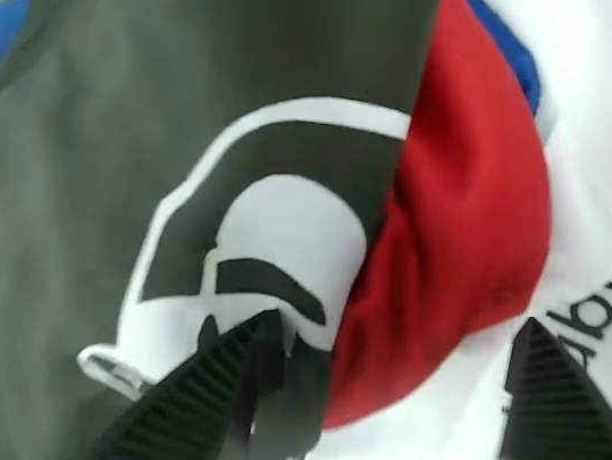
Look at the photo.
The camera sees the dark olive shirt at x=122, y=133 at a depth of 18.9 cm.
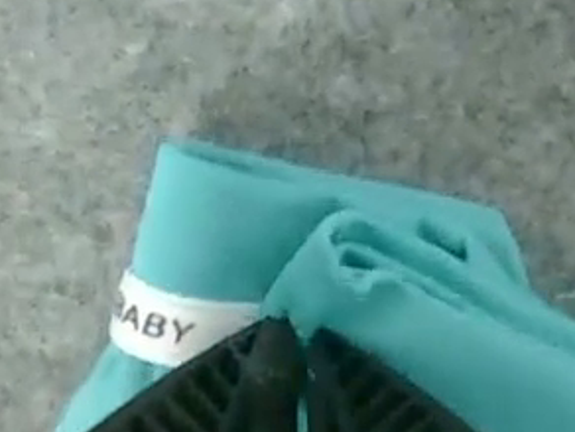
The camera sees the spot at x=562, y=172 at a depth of 13.5 cm.
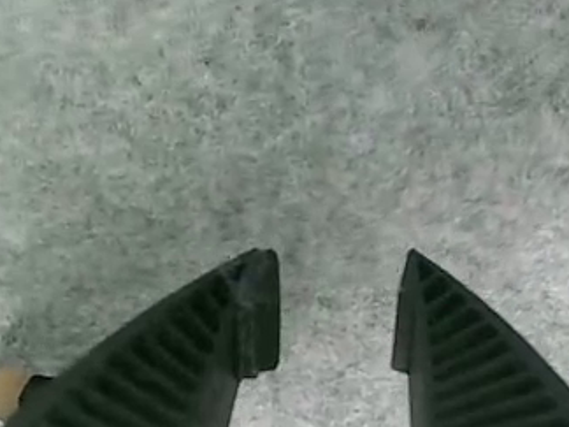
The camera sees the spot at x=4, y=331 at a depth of 24.9 cm.
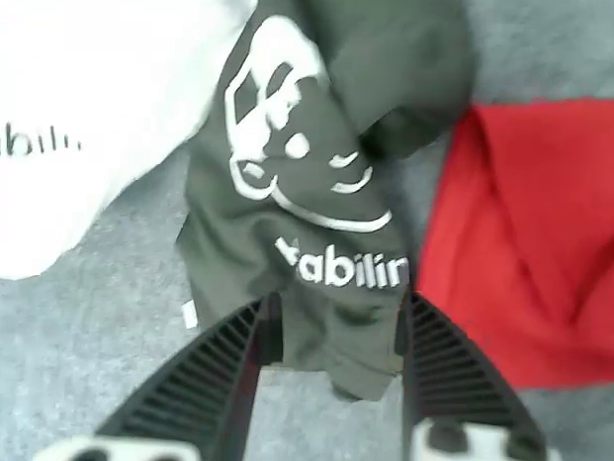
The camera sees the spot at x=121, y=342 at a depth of 27.5 cm.
